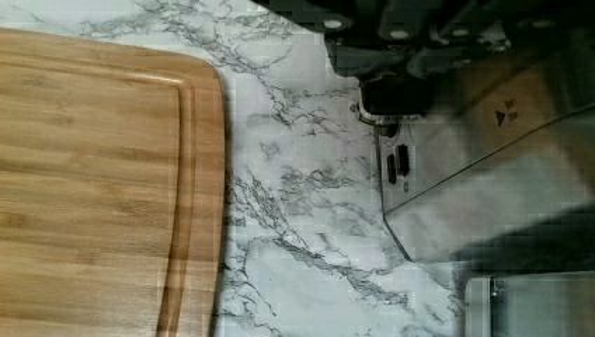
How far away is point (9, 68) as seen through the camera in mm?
252

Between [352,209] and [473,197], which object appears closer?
[473,197]

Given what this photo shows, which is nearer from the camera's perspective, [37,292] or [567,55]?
[567,55]

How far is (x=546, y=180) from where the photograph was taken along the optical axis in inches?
5.21

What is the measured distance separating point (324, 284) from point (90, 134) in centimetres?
16.1

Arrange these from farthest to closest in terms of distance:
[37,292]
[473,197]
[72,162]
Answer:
[72,162] > [37,292] > [473,197]

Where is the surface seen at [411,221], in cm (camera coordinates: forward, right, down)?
(21.5, 5.3, 2.8)

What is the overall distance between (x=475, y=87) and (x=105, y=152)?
0.196 m

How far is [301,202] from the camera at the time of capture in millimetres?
270

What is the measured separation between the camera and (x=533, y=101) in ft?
0.427

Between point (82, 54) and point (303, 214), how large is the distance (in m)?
0.164

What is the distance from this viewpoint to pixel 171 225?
238 mm

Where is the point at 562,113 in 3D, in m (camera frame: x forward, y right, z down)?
(0.123, 0.073, -0.014)

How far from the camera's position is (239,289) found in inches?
9.84

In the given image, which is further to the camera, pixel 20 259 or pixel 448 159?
pixel 20 259

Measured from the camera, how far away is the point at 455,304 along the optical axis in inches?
10.33

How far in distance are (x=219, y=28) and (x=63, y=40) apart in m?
0.096

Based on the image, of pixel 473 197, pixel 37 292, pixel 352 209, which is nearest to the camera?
pixel 473 197

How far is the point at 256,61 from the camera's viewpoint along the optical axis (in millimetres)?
294

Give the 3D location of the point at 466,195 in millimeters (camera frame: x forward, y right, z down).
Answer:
(166, 62, 12)

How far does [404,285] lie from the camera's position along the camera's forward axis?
26.2 centimetres

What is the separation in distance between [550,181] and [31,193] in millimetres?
244

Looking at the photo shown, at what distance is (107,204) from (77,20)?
13.4cm
